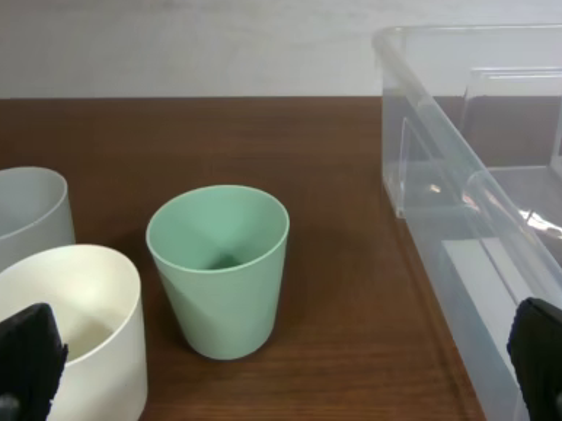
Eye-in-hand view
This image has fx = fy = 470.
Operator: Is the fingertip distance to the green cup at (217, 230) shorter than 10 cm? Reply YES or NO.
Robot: NO.
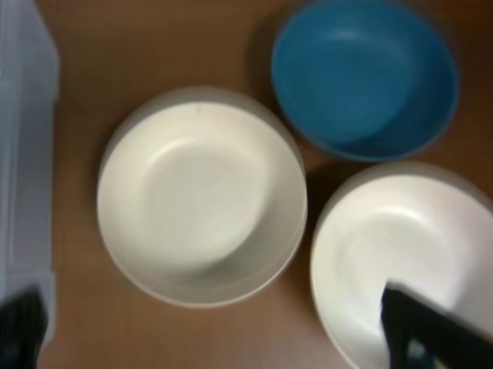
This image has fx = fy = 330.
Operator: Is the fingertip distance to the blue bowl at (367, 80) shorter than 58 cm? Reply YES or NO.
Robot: YES.
